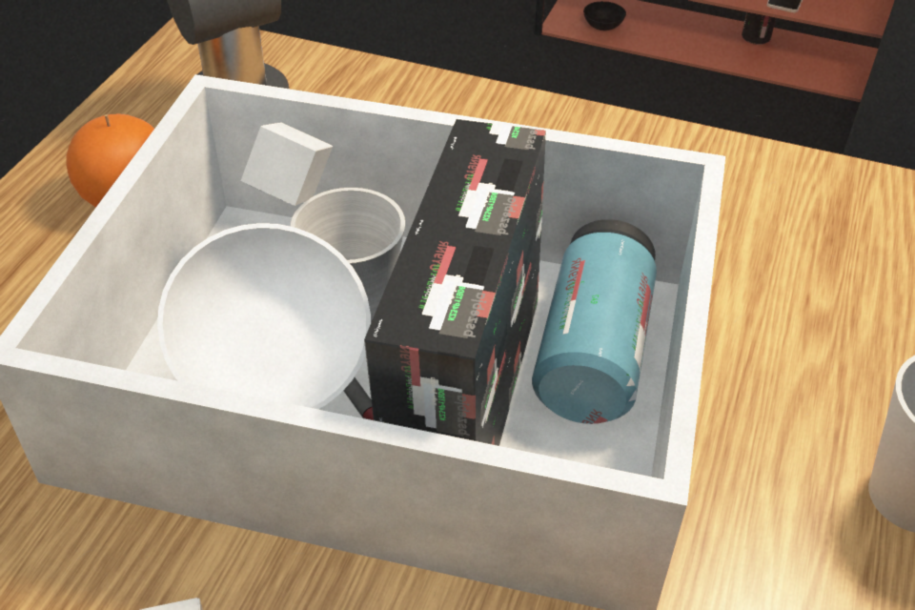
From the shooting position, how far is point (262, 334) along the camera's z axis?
70.3 cm

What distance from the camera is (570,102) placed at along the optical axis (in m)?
1.002

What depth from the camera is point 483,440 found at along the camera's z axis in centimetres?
63.6

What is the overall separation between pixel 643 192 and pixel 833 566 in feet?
0.938

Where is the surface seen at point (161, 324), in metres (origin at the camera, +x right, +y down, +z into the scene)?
(-0.181, 0.012, 0.652)

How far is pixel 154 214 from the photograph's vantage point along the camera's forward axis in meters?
0.761

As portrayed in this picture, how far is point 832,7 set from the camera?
2.503 meters

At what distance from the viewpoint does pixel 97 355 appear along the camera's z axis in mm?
715

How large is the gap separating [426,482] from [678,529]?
0.450 feet

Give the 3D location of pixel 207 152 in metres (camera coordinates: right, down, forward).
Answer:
(-0.194, -0.119, 0.830)

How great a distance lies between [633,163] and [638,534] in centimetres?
29.1

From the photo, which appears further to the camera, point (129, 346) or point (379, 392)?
point (129, 346)

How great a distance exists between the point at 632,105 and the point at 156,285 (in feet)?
6.266

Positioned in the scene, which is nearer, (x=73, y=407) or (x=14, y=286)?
(x=73, y=407)

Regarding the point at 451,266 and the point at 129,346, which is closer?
the point at 451,266

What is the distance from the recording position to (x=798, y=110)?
2521 mm

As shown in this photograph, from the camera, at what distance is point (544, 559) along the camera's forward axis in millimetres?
614

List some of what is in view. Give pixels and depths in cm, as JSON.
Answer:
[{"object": "jar", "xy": [597, 324], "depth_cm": 70.0}, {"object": "bowl", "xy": [265, 315], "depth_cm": 70.7}]
